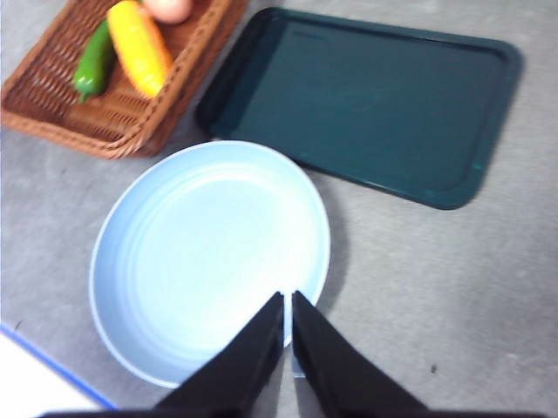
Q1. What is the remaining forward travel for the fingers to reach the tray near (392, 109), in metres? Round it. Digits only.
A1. 0.25

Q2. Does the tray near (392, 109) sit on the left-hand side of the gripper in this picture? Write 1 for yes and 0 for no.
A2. 0

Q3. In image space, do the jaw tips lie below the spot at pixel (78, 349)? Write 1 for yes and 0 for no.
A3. 0

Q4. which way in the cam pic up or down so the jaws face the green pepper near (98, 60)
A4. up

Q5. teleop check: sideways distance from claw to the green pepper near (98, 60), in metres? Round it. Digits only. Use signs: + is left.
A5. 0.20

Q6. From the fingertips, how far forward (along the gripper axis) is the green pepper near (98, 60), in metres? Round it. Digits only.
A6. 0.35

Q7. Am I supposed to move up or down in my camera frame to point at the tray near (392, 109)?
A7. up

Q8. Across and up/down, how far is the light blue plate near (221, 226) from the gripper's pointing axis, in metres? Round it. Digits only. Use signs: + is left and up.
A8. [0.06, -0.07]

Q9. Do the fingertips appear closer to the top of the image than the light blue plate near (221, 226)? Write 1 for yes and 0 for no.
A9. 0

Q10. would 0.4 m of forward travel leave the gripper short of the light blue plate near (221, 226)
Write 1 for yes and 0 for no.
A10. 0

